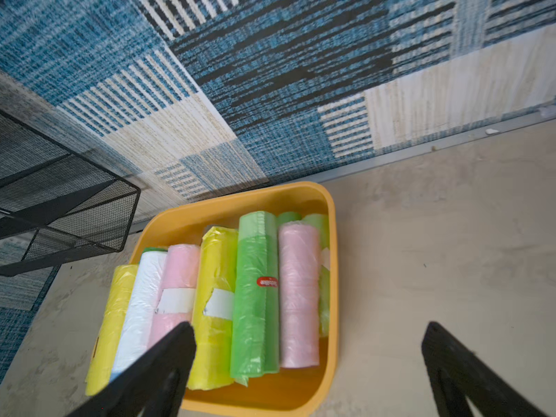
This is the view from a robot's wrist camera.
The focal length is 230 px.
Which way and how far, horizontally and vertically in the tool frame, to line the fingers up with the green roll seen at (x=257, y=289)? It's 5.1 cm to the left and 8.1 cm down.
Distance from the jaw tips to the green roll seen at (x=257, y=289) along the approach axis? Roughly 10.8 cm.
